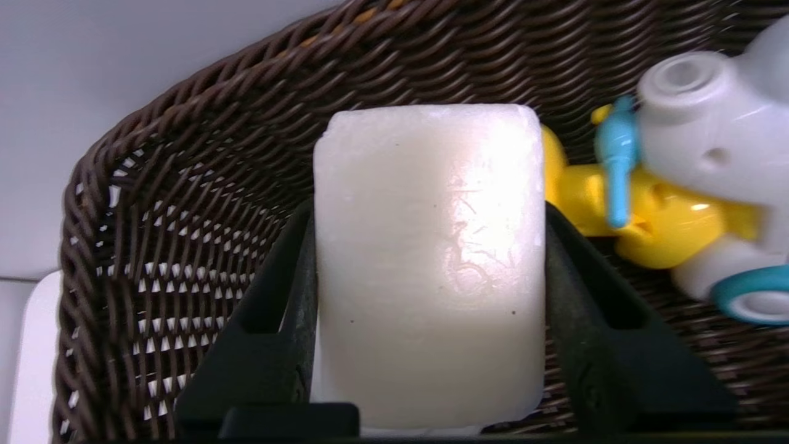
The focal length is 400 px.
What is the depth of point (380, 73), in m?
0.14
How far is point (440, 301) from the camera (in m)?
0.10
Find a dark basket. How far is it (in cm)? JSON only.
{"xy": [190, 184], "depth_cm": 17.2}
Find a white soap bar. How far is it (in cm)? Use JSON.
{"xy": [431, 204], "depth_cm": 9.8}
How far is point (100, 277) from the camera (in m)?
0.15
